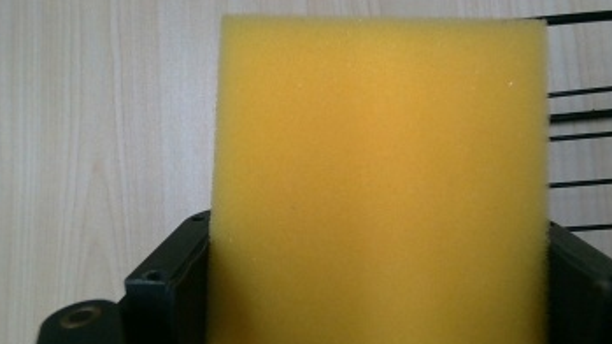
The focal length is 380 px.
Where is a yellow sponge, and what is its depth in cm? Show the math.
Pixel: (381, 223)
Endpoints: (213, 214), (544, 218)
Size in the image = sqrt((544 - 213)^2 + (218 - 214)^2) = 331 px
Actual size: about 6.3 cm
Depth = focal length * actual size / size in the image = 380 * 6.3 / 331 = 7.2 cm
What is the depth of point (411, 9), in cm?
19.4
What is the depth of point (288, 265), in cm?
7.0
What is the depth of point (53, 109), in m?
0.208
